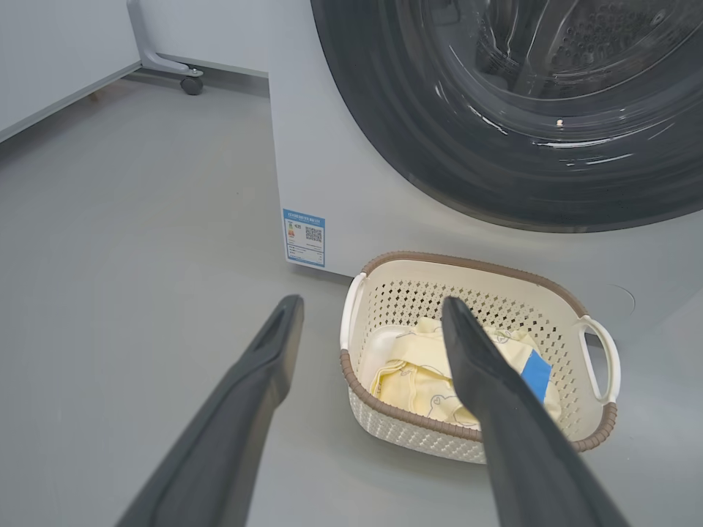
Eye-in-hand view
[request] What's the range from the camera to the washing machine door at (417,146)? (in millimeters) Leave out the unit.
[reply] 366
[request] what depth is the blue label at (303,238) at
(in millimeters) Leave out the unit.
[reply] 552
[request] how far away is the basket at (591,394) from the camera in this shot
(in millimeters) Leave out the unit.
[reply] 367
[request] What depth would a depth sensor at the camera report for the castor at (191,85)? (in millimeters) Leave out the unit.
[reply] 1053
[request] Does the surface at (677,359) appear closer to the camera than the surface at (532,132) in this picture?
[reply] No
